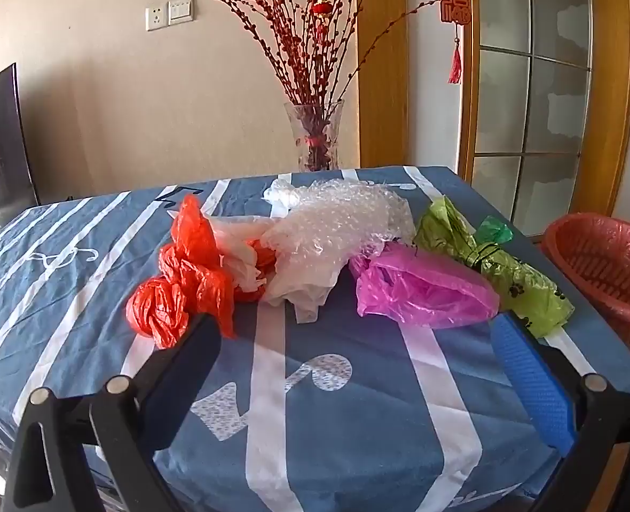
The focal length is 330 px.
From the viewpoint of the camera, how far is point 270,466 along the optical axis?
18.7cm

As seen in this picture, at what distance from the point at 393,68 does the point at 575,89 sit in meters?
1.17

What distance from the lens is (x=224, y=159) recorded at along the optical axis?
1039 millimetres

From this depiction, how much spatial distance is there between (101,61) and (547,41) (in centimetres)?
190.2

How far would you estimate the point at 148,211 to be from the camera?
22.36 inches

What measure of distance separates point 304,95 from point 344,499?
0.67 m

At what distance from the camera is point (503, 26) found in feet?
3.27

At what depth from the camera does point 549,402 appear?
0.06m

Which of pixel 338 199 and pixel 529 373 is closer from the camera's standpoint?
pixel 529 373

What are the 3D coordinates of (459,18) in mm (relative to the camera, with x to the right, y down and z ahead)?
(242, -412, 418)

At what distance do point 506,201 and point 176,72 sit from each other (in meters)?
1.61

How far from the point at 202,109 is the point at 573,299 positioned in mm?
1068

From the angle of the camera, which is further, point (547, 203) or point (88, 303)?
point (547, 203)

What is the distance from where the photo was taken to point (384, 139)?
0.99 meters

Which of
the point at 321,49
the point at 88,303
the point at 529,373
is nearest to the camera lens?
the point at 529,373

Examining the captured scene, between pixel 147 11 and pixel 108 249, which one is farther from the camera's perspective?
pixel 147 11

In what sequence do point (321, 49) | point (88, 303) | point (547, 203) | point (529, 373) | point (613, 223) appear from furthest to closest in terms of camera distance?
point (547, 203) > point (321, 49) > point (613, 223) > point (88, 303) > point (529, 373)

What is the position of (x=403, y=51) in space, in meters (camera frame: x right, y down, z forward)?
(0.259, -0.625, 0.836)

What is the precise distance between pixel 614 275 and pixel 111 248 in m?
0.89

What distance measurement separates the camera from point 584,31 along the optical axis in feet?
3.09

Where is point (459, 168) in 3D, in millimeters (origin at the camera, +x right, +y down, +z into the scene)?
(514, -307, 1058)

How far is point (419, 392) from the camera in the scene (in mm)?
227

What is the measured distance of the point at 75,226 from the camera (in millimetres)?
548
